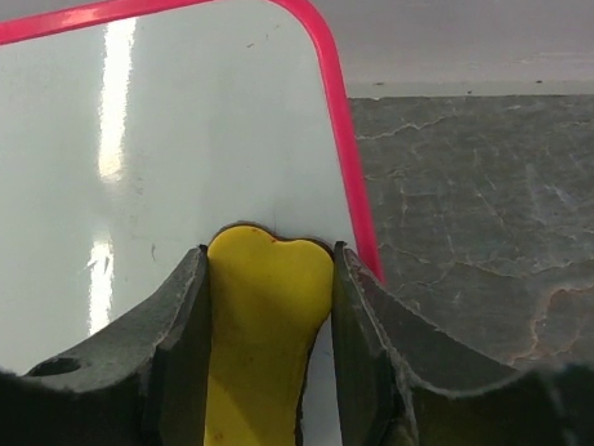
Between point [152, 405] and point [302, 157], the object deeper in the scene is point [302, 157].
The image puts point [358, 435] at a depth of ten centimetres.
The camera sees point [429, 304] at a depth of thirty centimetres.
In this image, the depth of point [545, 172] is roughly thirty-three centimetres.
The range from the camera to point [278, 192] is fourteen centimetres.
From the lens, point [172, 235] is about fourteen centimetres away.
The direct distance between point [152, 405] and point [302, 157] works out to eight centimetres.
